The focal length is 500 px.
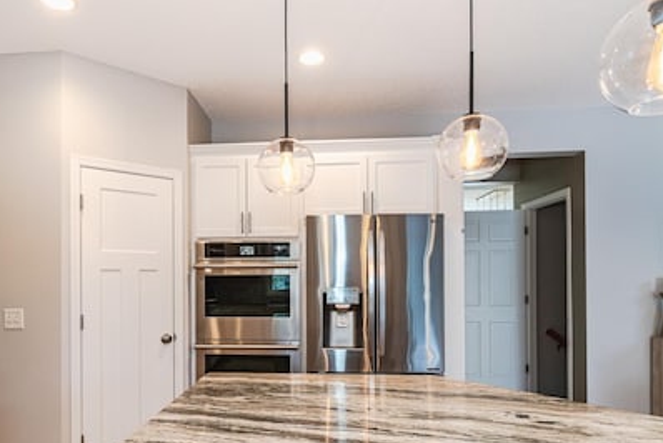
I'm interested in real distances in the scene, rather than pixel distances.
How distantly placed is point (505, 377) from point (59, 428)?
386cm

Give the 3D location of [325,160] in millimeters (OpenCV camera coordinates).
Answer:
(-62, -422, 3670)

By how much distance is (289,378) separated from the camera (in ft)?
6.81

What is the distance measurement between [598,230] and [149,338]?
3498mm

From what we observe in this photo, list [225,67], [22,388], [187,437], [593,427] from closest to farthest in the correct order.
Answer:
1. [187,437]
2. [593,427]
3. [22,388]
4. [225,67]

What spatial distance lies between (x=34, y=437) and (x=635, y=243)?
4.46 m

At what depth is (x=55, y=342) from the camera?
267cm

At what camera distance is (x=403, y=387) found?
1.97 m

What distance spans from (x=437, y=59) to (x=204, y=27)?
4.65 ft

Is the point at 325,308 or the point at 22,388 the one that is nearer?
the point at 22,388

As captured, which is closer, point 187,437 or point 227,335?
point 187,437

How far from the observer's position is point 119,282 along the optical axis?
3.00 meters

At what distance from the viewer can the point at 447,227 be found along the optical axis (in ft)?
11.9

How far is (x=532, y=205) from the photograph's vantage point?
16.7ft

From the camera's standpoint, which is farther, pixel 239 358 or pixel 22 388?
pixel 239 358

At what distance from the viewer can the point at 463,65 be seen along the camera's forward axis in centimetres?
338

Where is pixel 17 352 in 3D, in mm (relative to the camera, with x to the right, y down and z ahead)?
(-1837, 760, 2651)

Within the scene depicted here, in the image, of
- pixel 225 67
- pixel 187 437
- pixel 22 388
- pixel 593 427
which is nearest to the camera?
pixel 187 437

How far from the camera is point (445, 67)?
3397 mm

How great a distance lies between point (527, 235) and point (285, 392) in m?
3.78

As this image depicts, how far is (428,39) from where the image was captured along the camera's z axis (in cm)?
299

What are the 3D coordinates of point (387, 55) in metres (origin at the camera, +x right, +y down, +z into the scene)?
(0.31, -0.97, 3.17)

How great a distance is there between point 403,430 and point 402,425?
5 centimetres
